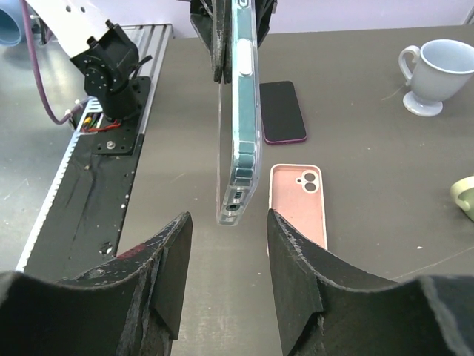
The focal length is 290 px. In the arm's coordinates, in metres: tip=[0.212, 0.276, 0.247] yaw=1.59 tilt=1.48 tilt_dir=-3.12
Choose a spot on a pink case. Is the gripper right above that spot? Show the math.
Pink case: at (297, 199)
Going straight down, the gripper lands at: (229, 219)
Error right in the picture ~ 0.090 m
Error up in the picture ~ 0.147 m
Picture right, in the arm's axes = (cos(yaw), sin(yaw)) = (cos(1.59), sin(1.59)) = (-0.019, 1.000)
Picture up, in the arm's axes = (-sin(yaw), cos(yaw)) = (-1.000, -0.019)
Move = error right * picture right + error up * picture up = 0.090 * (-0.019, 1.000) + 0.147 * (-1.000, -0.019) = (-0.149, 0.087) m
Goal = tip + move = (0.212, 0.276) + (-0.149, 0.087) = (0.063, 0.363) m
Distance to move = sqrt((-0.149)**2 + 0.087**2) = 0.173 m
Lined up (within 0.02 m)? 0.173 >= 0.02, so no
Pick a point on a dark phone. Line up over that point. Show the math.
Dark phone: at (282, 119)
Going straight down, the gripper lands at: (229, 219)
Error right in the picture ~ 0.082 m
Error up in the picture ~ 0.305 m
Picture right, in the arm's axes = (cos(yaw), sin(yaw)) = (cos(1.59), sin(1.59)) = (-0.019, 1.000)
Picture up, in the arm's axes = (-sin(yaw), cos(yaw)) = (-1.000, -0.019)
Move = error right * picture right + error up * picture up = 0.082 * (-0.019, 1.000) + 0.305 * (-1.000, -0.019) = (-0.307, 0.076) m
Goal = tip + move = (0.212, 0.276) + (-0.307, 0.076) = (-0.095, 0.352) m
Distance to move = sqrt((-0.307)**2 + 0.076**2) = 0.316 m
Already lined up (within 0.02 m)? 0.316 >= 0.02, so no
